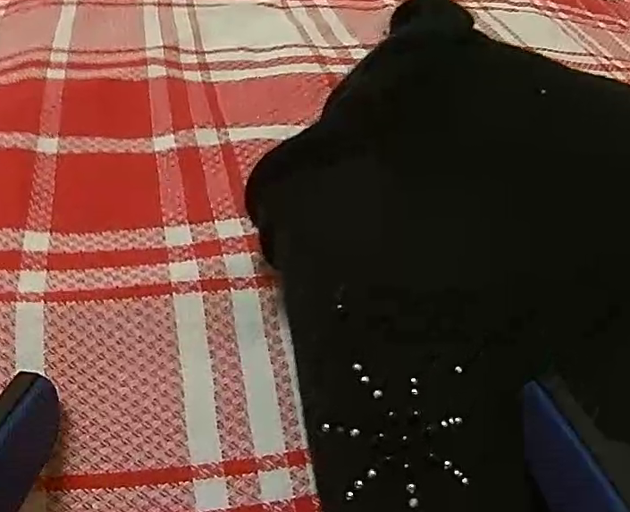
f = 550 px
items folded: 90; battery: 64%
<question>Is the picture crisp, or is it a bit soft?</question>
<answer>A bit soft and grainy</answer>
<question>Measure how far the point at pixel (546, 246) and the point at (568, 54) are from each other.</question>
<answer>The point at pixel (546, 246) and the point at (568, 54) are 181 millimetres apart.</answer>
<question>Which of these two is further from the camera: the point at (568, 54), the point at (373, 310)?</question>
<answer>Between the point at (373, 310) and the point at (568, 54), the one that lies farther from the camera is the point at (568, 54).</answer>
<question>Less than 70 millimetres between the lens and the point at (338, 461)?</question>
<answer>no</answer>
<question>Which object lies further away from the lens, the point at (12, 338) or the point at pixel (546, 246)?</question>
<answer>For the point at (12, 338) versus the point at pixel (546, 246), the deeper object is the point at pixel (546, 246).</answer>
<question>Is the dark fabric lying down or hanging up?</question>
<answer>Lying down</answer>
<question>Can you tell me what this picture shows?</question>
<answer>A black piece of fabric decorated with a starburst of shiny studs lies on a red and white plaid cloth, with the gripper's blue-tipped fingers at the lower edges.</answer>
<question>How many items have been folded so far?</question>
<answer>90 items</answer>
